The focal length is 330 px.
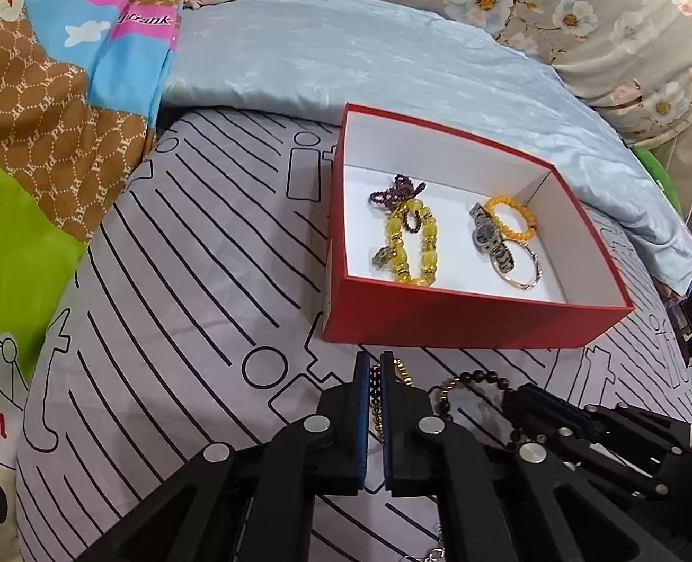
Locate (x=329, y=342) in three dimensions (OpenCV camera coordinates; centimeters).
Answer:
(-1.0, 3.7, 19.3)

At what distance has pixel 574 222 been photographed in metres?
0.253

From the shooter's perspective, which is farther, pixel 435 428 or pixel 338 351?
pixel 338 351

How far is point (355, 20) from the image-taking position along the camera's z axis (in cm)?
57.4

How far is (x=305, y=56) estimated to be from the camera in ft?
1.171

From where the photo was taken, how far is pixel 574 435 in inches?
4.67

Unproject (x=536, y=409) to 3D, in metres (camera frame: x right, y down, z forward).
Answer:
(0.101, 0.070, 0.144)

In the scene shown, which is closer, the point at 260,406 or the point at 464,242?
the point at 260,406

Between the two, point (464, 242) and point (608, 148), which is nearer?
point (464, 242)

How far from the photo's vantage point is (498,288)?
24.5 cm

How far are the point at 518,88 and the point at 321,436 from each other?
80.8 cm

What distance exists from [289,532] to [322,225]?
8.66 inches

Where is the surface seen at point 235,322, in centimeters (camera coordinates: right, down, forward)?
(-6.6, 2.5, 18.6)

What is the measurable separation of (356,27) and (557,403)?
71.9 cm

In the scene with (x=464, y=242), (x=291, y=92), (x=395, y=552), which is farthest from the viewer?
(x=291, y=92)

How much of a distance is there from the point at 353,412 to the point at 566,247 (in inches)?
11.28

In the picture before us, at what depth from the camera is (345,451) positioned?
6.9 cm

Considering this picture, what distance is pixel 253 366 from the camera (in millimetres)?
174

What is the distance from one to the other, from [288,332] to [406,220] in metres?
0.136

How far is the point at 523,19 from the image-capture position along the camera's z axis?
699 millimetres

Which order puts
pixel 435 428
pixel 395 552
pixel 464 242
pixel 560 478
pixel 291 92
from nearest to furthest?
pixel 560 478, pixel 435 428, pixel 395 552, pixel 464 242, pixel 291 92

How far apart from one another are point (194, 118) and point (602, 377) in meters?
0.480

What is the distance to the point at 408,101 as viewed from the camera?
0.338 metres
